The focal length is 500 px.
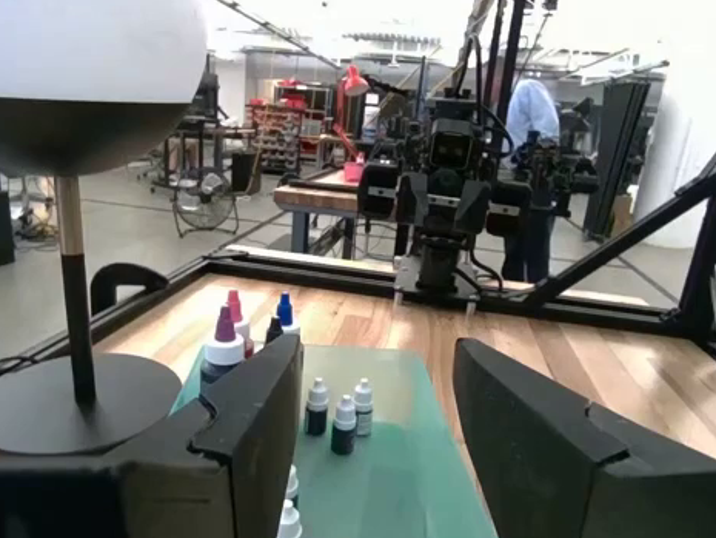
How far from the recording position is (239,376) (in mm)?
82

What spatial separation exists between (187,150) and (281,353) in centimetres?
561.1

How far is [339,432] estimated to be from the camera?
39.5cm

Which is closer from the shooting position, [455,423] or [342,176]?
[455,423]

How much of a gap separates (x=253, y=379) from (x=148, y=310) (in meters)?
0.615

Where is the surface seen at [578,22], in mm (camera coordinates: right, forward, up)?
(2020, 4662, 2266)

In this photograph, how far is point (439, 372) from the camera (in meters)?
0.552

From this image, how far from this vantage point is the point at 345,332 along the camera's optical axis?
633 millimetres

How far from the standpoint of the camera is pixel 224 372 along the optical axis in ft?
1.141

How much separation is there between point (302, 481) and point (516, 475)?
0.315m

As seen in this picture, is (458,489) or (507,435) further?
(458,489)

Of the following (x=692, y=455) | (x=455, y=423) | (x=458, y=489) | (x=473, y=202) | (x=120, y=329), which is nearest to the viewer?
(x=692, y=455)

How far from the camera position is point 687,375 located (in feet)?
1.978

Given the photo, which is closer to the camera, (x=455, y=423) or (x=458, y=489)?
(x=458, y=489)

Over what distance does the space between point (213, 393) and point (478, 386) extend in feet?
0.156

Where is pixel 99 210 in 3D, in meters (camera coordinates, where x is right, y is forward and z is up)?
(-2.632, 4.964, 0.594)

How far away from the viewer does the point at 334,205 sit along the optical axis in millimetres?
1867

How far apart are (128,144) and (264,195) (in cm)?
551.5

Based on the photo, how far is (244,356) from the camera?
0.361 metres

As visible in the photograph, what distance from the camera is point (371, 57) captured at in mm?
4728

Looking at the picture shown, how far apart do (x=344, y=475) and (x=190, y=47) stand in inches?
12.41

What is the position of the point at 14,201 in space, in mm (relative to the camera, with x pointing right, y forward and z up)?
(-3000, 4220, 592)

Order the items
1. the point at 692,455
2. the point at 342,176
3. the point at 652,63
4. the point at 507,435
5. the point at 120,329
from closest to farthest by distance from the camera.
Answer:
the point at 692,455 → the point at 507,435 → the point at 120,329 → the point at 342,176 → the point at 652,63
